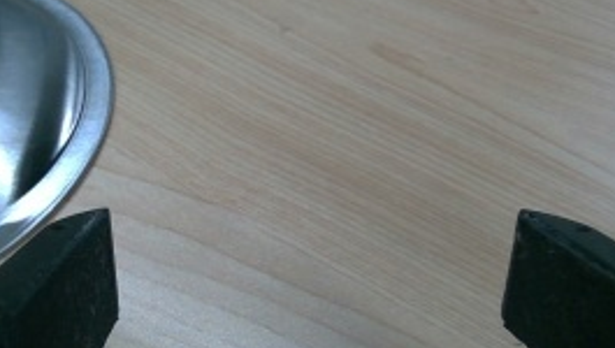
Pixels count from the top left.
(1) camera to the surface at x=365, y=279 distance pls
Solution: 15.0 centimetres
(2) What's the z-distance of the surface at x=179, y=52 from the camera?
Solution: 19.5 centimetres
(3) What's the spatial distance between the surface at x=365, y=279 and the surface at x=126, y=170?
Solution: 8.5 centimetres
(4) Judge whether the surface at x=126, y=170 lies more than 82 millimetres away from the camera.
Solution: yes
